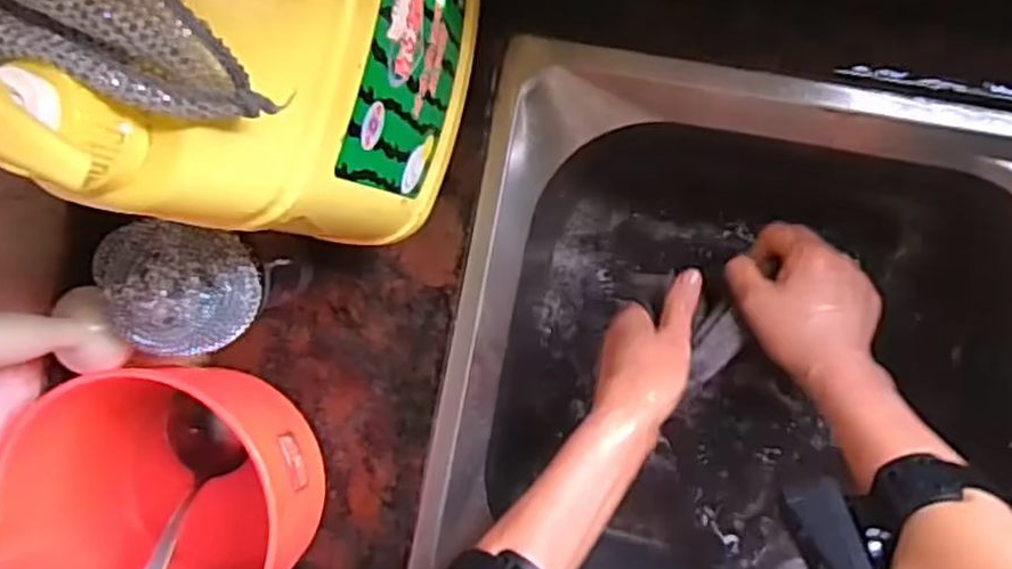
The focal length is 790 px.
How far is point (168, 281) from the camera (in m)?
0.413
